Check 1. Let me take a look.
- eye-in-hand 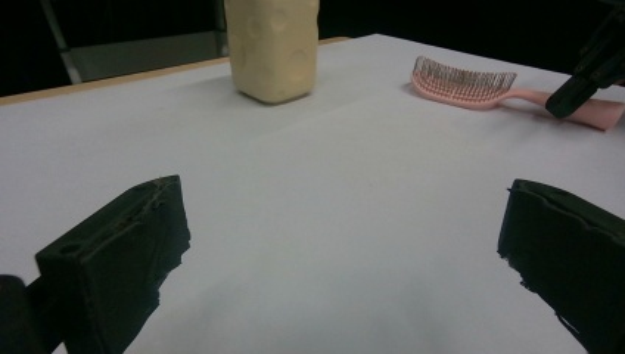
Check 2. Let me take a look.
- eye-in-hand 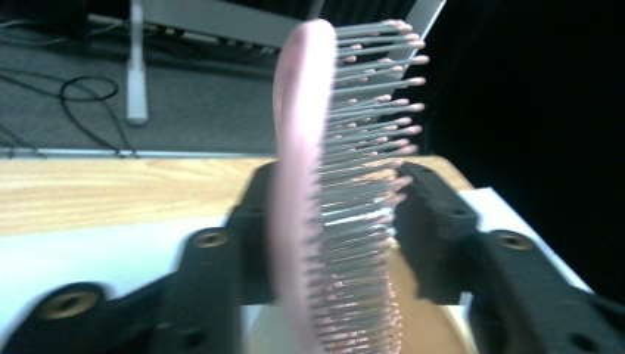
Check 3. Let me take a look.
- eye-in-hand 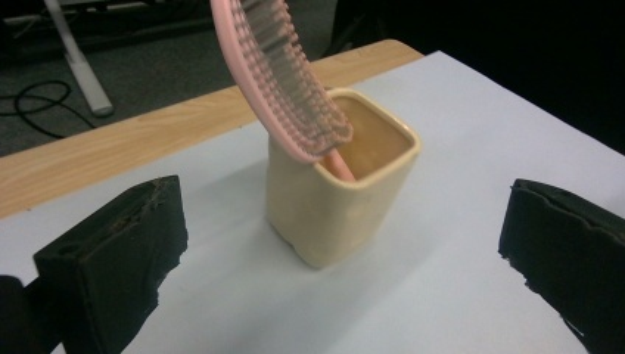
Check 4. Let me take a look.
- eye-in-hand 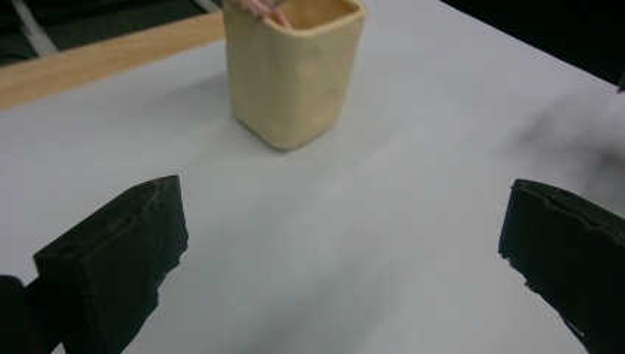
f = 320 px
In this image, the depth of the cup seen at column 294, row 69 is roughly 21.0 cm.
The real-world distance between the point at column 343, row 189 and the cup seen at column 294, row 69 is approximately 10.4 cm.
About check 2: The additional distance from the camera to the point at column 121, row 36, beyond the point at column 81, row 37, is 30.3 cm.
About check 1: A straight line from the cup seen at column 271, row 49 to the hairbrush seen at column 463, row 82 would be 23.5 cm long.
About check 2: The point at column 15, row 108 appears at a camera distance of 107.9 cm.
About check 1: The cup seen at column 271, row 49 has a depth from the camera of 32.4 cm.
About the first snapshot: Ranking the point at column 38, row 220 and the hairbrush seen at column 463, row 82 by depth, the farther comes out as the hairbrush seen at column 463, row 82.
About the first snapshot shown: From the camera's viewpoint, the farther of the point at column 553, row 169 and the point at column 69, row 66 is the point at column 69, row 66.
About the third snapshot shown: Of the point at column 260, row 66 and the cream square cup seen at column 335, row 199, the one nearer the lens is the point at column 260, row 66.
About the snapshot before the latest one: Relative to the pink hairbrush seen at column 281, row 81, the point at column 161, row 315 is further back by 7.5 cm.
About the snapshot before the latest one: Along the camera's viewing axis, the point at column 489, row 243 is 30.2 cm out.
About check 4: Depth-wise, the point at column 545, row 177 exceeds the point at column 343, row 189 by 4.2 cm.
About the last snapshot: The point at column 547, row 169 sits 31.3 cm from the camera.
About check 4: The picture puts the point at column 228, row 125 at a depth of 29.3 cm.
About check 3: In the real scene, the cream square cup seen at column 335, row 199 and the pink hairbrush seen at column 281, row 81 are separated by 7.4 cm, point to point.
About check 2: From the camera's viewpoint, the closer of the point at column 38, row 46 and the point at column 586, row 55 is the point at column 586, row 55.
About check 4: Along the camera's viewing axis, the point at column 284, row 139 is 26.3 cm out.
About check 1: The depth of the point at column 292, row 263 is 18.2 cm.
